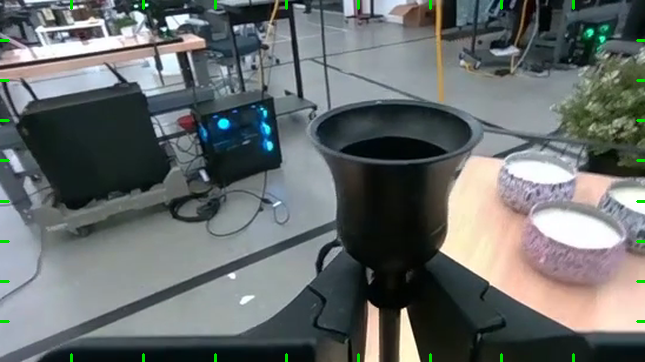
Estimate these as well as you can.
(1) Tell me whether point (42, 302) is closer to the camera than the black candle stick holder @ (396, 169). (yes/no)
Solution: No
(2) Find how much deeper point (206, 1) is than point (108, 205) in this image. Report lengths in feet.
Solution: 3.3 ft
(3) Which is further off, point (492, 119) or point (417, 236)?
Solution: Point (492, 119)
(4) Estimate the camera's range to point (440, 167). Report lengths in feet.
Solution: 0.2 ft
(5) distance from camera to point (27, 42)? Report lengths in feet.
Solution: 8.2 ft
